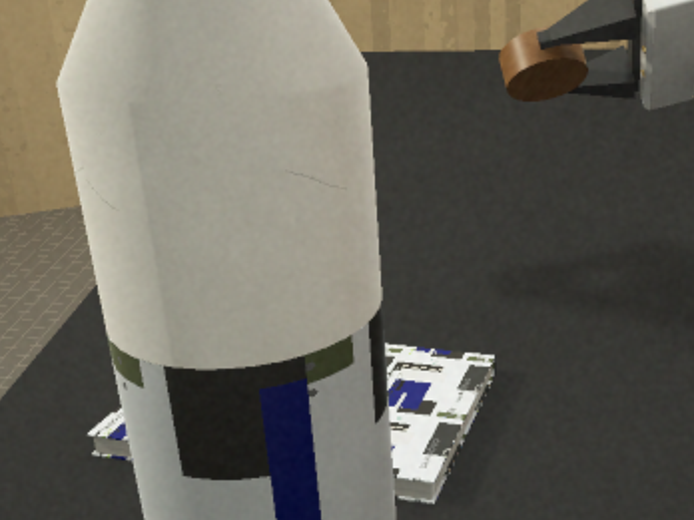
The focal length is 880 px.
Depth-wise, which is further back, the cylinder at (541,68) or the bottle at (240,283)? Format: JSON
Answer:
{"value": "cylinder"}
Order the surface at (272,365) and the surface at (38,333) by distance to the camera: which is closest? Format: JSON
Answer:
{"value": "surface at (272,365)"}
For this image, is the camera closer to the surface at (599,170) or not, when compared with the surface at (188,513)? Format: JSON
Answer:
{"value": false}
I'd like to know which is nearer the camera: the surface at (322,220) or the surface at (46,283). Format: JSON
Answer:
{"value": "surface at (322,220)"}
Along the viewing direction, how far away is the surface at (324,226), in centimeters? Format: JSON
Answer:
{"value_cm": 25.9}
Any idea how far the bottle at (240,283) is from the cylinder at (541,68), in centimeters? Format: JSON
Answer:
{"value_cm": 38.5}
